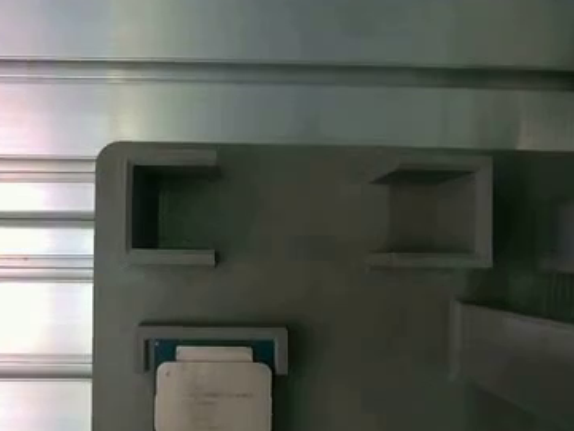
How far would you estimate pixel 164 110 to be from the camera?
250mm

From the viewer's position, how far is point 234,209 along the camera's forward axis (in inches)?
9.67

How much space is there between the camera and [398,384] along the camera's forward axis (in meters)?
0.25

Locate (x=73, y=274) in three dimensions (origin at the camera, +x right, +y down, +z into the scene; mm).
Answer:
(-85, 23, 244)

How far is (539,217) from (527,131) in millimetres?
36

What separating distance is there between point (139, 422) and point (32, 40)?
157 mm

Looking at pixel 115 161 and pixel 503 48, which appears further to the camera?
pixel 503 48

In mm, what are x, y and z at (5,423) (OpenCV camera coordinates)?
(-112, 83, 238)

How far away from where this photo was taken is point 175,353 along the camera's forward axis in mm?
228

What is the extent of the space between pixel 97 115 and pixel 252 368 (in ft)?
0.38

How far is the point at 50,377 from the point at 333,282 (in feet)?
0.39

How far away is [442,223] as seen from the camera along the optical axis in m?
0.24

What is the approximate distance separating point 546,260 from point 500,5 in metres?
0.10

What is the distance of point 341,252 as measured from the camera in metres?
0.25

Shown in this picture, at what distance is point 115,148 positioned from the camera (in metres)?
0.24

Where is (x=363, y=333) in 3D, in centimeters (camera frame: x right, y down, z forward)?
(3.0, 4.6, 24.9)

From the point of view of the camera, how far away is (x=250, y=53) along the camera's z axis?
0.839 feet

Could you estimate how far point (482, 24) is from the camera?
0.27 m

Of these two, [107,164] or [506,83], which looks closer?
[107,164]

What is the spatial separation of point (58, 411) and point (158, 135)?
117 mm
